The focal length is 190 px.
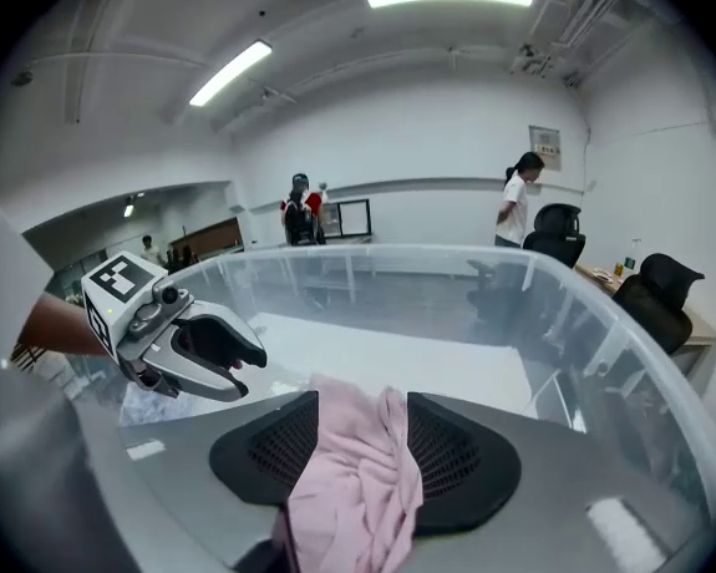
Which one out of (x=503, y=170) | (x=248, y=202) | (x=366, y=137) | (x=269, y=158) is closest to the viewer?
(x=503, y=170)

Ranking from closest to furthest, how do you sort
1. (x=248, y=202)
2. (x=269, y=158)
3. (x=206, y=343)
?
1. (x=206, y=343)
2. (x=269, y=158)
3. (x=248, y=202)

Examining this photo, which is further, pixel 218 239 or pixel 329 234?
pixel 218 239

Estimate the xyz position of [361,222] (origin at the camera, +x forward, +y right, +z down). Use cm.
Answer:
(227.9, 4.4, -79.5)

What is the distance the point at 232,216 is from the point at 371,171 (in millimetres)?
3152

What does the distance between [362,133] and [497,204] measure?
203.3cm

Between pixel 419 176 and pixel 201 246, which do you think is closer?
pixel 419 176

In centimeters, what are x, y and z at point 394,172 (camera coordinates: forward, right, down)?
(234.2, 48.0, -155.4)

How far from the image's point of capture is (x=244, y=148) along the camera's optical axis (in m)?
2.844

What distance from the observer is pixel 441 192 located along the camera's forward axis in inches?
89.74

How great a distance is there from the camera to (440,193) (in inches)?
90.19

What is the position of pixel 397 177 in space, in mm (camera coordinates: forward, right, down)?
(2355, 531, -1487)

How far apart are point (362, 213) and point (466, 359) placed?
213.5cm

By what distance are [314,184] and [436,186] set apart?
1829 mm

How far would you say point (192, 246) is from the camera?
471.2cm

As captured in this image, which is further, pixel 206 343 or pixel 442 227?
pixel 442 227

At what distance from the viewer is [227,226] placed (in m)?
3.842

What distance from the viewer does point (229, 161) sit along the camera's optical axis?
288.8 cm

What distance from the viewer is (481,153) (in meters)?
1.835

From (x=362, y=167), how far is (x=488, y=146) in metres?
1.672

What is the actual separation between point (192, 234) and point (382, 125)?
5.709 m

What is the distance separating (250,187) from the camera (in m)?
3.184

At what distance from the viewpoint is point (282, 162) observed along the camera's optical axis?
9.096 ft
